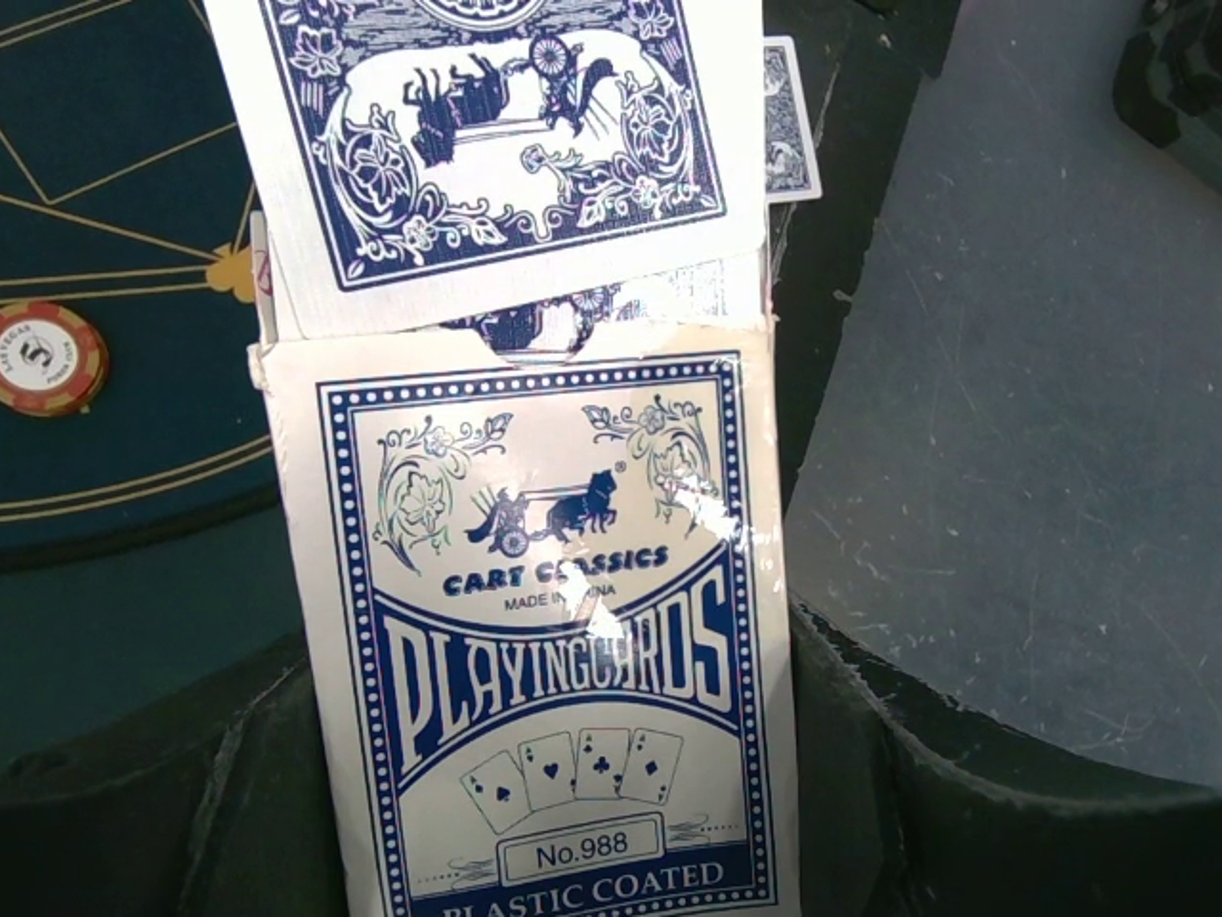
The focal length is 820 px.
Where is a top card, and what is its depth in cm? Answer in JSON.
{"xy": [497, 142], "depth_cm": 10.1}
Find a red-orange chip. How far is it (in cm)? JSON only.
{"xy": [37, 344], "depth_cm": 29.7}
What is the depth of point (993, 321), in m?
0.465
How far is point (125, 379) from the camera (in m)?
0.317
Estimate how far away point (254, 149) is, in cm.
9.3
